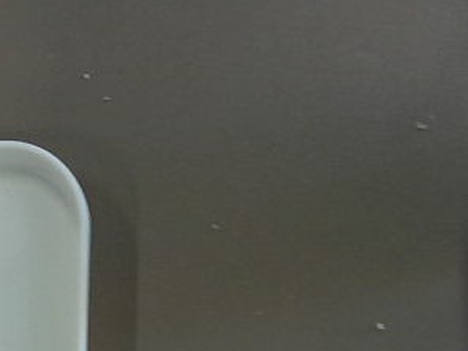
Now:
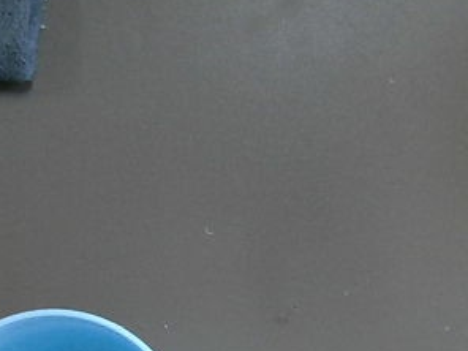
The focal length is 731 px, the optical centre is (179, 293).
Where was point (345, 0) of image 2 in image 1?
out of view
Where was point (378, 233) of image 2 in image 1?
out of view
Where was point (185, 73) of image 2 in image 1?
out of view
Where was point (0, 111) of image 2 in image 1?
out of view
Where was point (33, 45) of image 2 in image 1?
out of view
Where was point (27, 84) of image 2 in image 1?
out of view
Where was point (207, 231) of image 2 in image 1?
out of view
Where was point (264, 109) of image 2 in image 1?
out of view
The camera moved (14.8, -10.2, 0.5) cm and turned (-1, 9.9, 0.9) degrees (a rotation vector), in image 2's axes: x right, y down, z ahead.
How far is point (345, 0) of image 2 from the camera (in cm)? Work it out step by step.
Match in image 1: out of view, so can't triangulate
Depth ~ 28.6 cm
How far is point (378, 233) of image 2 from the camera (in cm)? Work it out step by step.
Match in image 1: out of view, so can't triangulate
Depth ~ 28.2 cm
